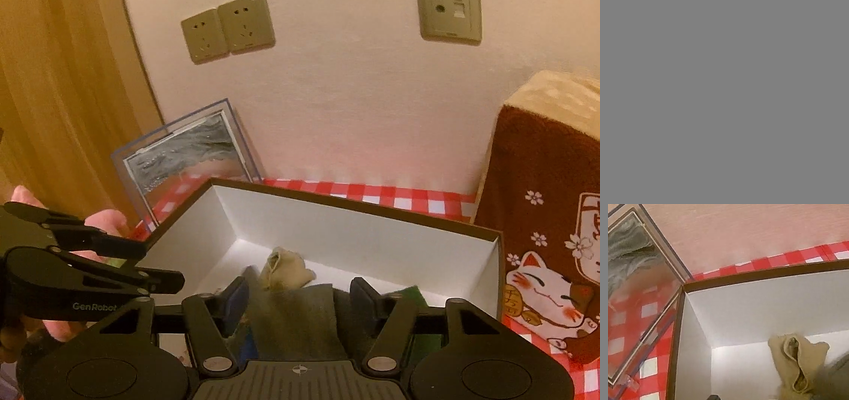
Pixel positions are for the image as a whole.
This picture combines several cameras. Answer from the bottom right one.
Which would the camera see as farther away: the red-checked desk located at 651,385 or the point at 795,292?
The red-checked desk located at 651,385.

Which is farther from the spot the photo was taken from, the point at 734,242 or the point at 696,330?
The point at 734,242.

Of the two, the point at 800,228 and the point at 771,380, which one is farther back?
The point at 800,228.

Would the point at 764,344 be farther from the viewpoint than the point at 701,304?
Yes.

